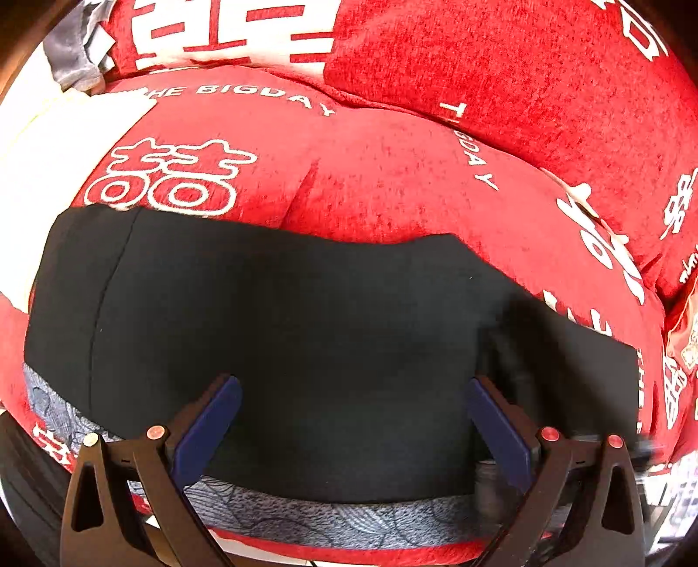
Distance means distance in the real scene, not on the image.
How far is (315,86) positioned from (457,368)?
0.395 meters

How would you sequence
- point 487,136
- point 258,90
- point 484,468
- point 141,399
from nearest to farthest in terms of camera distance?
point 141,399 → point 484,468 → point 258,90 → point 487,136

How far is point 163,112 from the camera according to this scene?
19.8 cm

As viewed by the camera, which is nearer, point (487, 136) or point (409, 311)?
point (409, 311)

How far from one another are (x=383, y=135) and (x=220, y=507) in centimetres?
36.3

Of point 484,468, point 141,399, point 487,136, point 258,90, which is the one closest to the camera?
point 141,399

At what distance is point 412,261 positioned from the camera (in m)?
0.164

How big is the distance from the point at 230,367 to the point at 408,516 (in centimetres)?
13.3

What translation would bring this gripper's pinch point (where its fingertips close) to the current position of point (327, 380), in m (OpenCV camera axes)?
(-0.012, 0.009, 0.008)

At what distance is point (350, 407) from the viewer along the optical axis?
0.448 feet

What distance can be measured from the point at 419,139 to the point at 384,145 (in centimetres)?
5.5

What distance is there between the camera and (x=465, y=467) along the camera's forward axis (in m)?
0.136

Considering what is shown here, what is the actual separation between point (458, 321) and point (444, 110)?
299 millimetres

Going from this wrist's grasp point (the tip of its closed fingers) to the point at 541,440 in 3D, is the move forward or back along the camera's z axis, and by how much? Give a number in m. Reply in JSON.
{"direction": "back", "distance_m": 0.072}

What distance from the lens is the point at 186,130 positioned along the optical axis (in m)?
0.198

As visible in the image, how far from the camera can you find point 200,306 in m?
0.133

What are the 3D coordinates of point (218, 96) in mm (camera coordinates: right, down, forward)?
(-160, -243, 228)

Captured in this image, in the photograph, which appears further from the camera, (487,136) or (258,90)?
(487,136)

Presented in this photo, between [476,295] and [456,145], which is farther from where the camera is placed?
[456,145]

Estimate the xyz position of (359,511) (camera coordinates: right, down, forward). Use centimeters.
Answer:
(0.5, 11.8, 11.5)

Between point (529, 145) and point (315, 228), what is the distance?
0.334m

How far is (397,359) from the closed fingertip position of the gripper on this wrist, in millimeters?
32

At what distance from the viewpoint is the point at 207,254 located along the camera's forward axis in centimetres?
14.2

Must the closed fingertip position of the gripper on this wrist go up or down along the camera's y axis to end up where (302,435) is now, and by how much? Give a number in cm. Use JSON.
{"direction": "down", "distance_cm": 3.8}

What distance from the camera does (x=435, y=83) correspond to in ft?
0.808

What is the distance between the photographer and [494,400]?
0.085 metres

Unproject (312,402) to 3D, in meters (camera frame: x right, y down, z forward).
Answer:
(-0.020, 0.055, 0.134)
